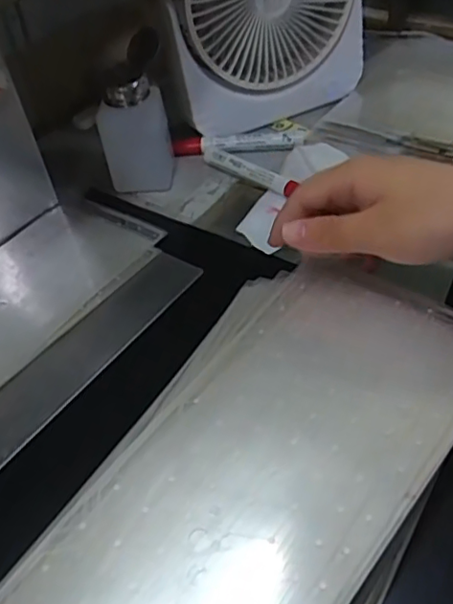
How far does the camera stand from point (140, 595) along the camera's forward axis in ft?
0.840

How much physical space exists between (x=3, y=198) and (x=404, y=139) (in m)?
0.363

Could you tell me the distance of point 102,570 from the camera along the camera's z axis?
10.41 inches

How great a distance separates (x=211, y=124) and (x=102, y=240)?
0.171 m

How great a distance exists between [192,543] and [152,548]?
0.060ft

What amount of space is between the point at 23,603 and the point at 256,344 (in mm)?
172

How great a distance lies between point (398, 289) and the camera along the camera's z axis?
377mm

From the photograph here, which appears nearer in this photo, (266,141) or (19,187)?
(19,187)

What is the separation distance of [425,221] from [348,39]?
1.117ft

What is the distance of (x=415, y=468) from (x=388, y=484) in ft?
0.055

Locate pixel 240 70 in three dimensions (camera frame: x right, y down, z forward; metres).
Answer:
(0.014, -0.234, 0.584)

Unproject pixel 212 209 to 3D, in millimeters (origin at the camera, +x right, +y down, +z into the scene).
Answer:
(-13, -83, 518)

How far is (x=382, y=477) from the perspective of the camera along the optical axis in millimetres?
284

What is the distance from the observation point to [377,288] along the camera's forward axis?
37.8 centimetres

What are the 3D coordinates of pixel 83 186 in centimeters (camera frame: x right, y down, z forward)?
(-13.6, -11.1, 55.8)

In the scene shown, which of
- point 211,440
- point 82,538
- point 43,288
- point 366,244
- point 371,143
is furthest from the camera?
point 371,143

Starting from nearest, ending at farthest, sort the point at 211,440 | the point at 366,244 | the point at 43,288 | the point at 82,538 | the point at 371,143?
1. the point at 82,538
2. the point at 211,440
3. the point at 366,244
4. the point at 43,288
5. the point at 371,143

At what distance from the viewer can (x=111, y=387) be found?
47.3 cm

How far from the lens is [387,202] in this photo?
0.329 metres

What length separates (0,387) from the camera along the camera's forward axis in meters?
0.392

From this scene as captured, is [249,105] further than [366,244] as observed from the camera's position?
Yes

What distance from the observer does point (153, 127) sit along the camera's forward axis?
511mm

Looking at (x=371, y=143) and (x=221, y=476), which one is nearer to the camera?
(x=221, y=476)
